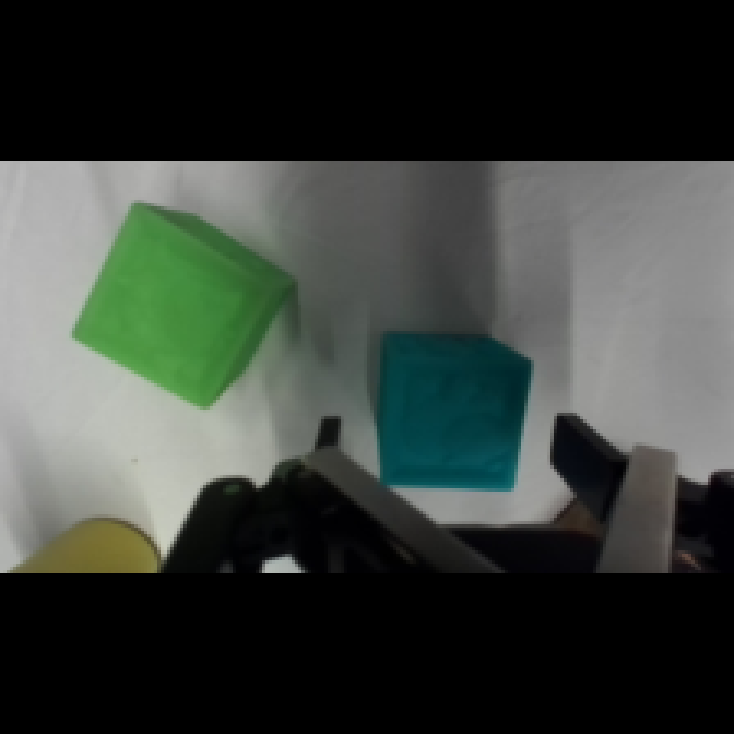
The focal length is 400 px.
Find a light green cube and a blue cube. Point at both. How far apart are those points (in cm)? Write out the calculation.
Light green cube: pixel (178, 303), depth ≈ 14.2 cm
Blue cube: pixel (453, 407), depth ≈ 15.5 cm
Gap across the image ≈ 10.8 cm
Depth gap = 15.5 − 14.2 = 1.3 cm
Distance = √(gap across the image² + depth gap²) = √(10.8² + 1.3²) = 10.9 cm
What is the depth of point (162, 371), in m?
0.15
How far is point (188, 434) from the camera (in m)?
0.21
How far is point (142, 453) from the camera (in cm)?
21.2
